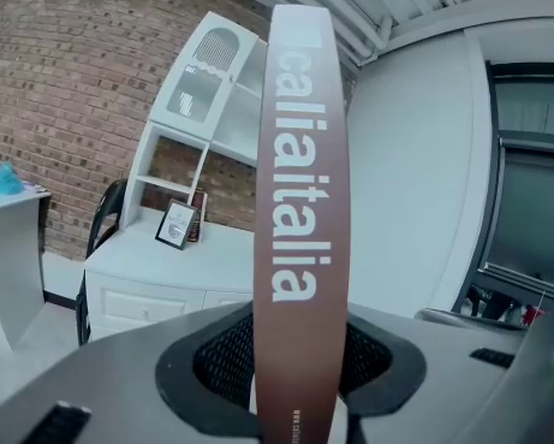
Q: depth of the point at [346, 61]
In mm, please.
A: The estimated depth of the point at [346, 61] from the camera is 1315 mm.
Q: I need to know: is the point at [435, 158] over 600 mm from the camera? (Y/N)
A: Y
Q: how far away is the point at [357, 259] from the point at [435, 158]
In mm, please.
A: The point at [435, 158] and the point at [357, 259] are 802 mm apart.
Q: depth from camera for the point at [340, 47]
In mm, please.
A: The point at [340, 47] appears at a camera distance of 1117 mm.
